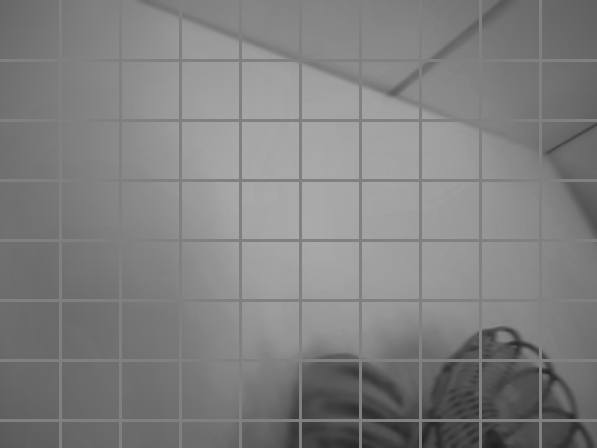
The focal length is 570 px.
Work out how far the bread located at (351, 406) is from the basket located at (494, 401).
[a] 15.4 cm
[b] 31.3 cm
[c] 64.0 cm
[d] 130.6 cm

[a]

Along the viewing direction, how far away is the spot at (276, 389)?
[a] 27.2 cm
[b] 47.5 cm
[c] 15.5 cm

[a]

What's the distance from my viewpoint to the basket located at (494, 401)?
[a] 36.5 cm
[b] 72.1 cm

[a]

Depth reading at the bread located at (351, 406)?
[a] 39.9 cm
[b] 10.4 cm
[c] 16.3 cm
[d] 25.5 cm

[d]

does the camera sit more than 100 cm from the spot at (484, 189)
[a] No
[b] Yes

[a]

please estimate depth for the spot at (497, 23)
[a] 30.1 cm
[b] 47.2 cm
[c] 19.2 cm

[b]

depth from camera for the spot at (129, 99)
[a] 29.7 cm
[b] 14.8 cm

[a]

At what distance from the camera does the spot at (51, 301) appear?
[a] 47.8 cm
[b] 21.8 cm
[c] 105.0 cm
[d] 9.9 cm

[b]

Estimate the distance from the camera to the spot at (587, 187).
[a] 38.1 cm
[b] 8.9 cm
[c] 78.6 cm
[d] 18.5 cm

[c]

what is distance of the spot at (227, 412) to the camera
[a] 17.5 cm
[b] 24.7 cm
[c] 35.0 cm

[b]

